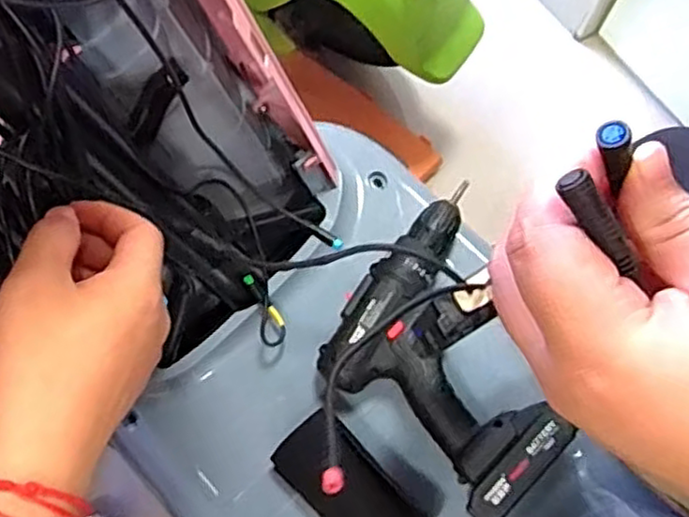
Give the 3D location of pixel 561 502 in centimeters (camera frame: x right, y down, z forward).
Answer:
(16.9, 19.1, 53.3)

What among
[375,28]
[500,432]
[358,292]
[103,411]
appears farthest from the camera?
[375,28]

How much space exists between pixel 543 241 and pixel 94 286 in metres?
0.19

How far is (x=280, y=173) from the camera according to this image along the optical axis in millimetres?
662

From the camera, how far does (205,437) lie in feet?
1.98

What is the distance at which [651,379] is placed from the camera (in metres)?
0.18

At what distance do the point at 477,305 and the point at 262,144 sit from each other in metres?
0.32

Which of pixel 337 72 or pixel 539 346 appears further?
pixel 337 72

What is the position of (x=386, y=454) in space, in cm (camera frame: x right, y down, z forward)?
(3.6, 16.8, 58.4)

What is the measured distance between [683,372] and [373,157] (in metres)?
0.50

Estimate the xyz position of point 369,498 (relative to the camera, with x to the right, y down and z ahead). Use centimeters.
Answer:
(2.1, 20.1, 57.0)

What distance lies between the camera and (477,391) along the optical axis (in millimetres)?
589

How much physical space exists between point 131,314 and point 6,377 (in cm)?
5.5

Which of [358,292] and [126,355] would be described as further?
[358,292]

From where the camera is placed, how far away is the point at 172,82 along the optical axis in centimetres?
48.5

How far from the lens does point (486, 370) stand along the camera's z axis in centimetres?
59.4

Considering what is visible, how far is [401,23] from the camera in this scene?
0.73 metres

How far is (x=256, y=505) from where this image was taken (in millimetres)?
585

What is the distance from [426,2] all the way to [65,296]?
557mm

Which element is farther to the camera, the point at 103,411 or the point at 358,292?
the point at 358,292

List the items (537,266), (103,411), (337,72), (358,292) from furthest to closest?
(337,72)
(358,292)
(103,411)
(537,266)

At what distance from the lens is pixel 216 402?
60.7cm

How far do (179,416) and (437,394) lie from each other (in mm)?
232
